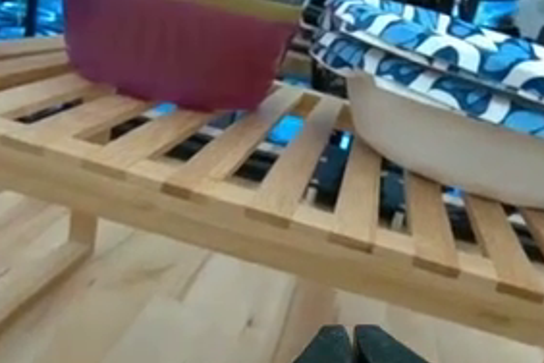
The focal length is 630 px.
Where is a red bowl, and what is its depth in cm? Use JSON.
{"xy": [191, 55], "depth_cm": 27.5}
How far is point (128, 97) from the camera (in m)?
0.284
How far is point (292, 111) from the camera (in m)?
0.350
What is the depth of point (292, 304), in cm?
50.8
